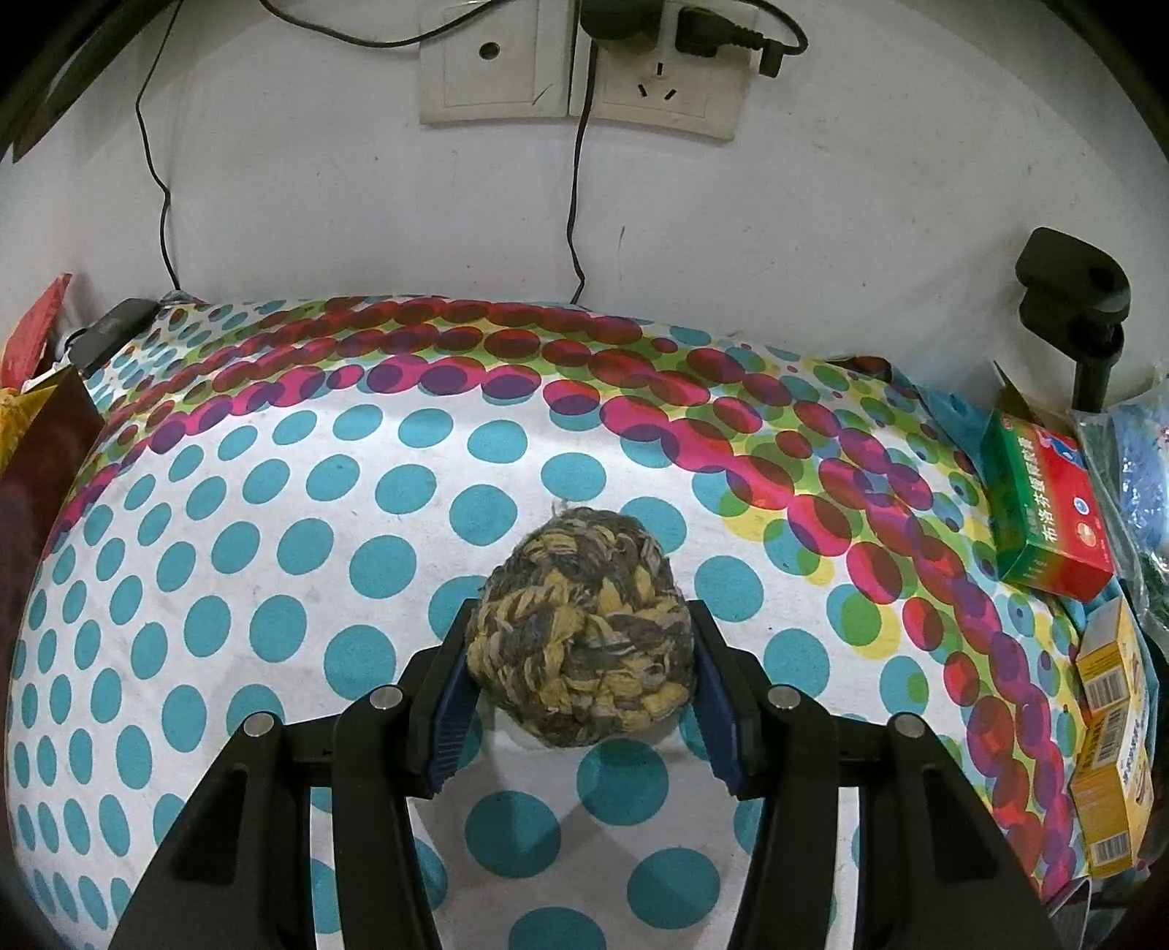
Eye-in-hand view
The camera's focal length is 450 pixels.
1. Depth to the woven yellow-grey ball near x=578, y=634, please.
7.9 cm
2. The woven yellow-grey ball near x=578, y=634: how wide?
4.7 cm
